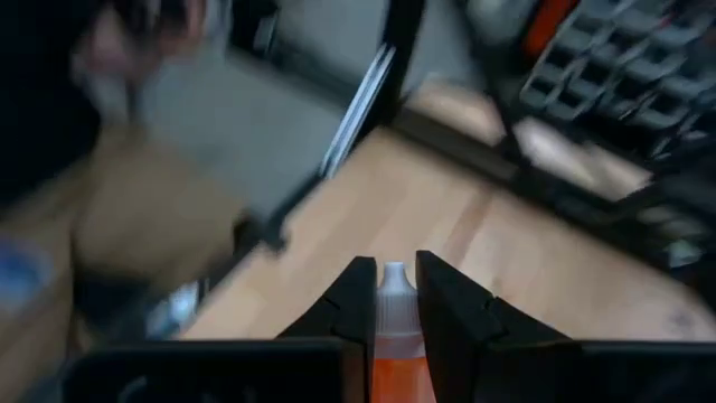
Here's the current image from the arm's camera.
**what's the real distance the point at (573, 211) to the small orange food coloring bottle at (394, 347)
Roughly is fine.**
428 mm

**How far off is the white cap at (394, 282) from whoever took this picture? Roughly is fine.**
88 mm

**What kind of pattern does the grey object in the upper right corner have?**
A grid of dark openings

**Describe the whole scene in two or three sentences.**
A black gripper holds a small container with a pointed white cap and an orange lower part. Behind it, out of focus, are a light wooden surface with dark edges and a grey grid-like object in the upper right. The left side is dim and blurry, with a grey floor and tan and dark shapes.

**From this vantage point, how far off is the point at (421, 41)? Roughly is fine.**
417 mm

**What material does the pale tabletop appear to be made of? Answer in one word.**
Wood

**For this image, determine the depth of the small orange food coloring bottle at (394, 347). Roughly is fine.**
87 mm

